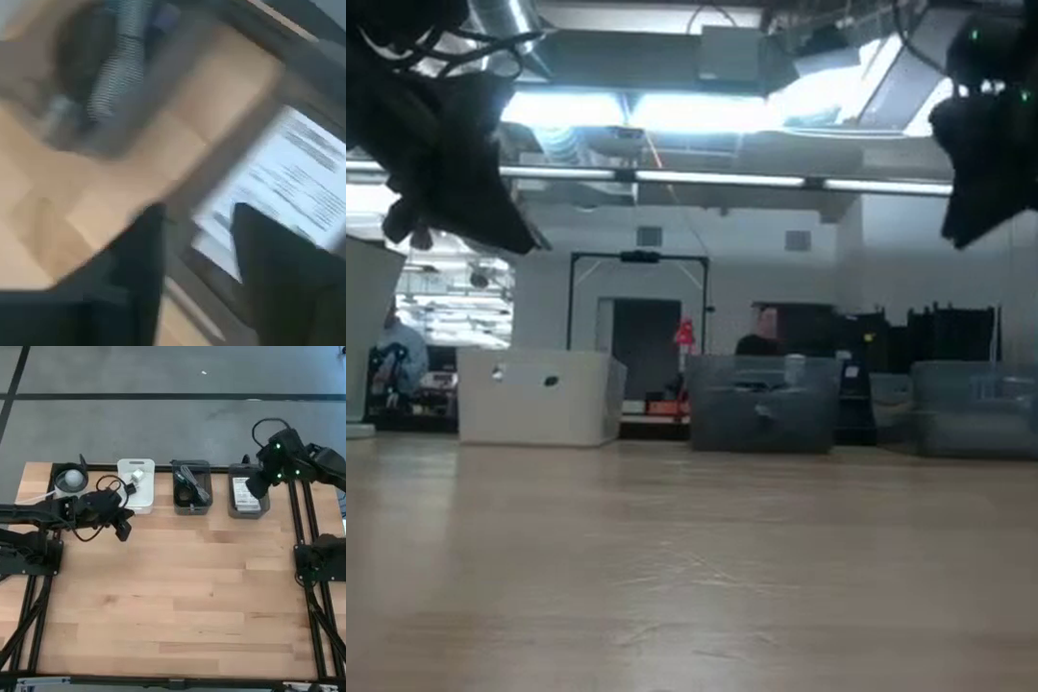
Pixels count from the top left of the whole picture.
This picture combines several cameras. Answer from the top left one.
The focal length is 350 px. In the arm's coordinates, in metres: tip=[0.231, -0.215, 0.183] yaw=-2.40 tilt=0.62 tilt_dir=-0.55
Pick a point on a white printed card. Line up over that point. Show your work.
White printed card: pixel (302, 180)
Where the gripper would land: (215, 241)
Offset right in the image ≈ 0.058 m
Offset up in the image ≈ 0.038 m
Image right, in the arm's axes = (cos(yaw), sin(yaw)) = (cos(-2.40), sin(-2.40)) = (-0.737, -0.675)
Image up, in the arm's axes = (-sin(yaw), cos(yaw)) = (0.675, -0.737)
Move = offset right × image right + offset up × image up = 0.058 × (-0.737, -0.675) + 0.038 × (0.675, -0.737) = (-0.017, -0.067) m
Goal = tip + move = (0.231, -0.215) + (-0.017, -0.067) = (0.214, -0.282) m
Distance to move = √((-0.017)² + (-0.067)²) = 0.069 m
Already lined up (within 0.02 m)? 0.069 ≥ 0.02, so no
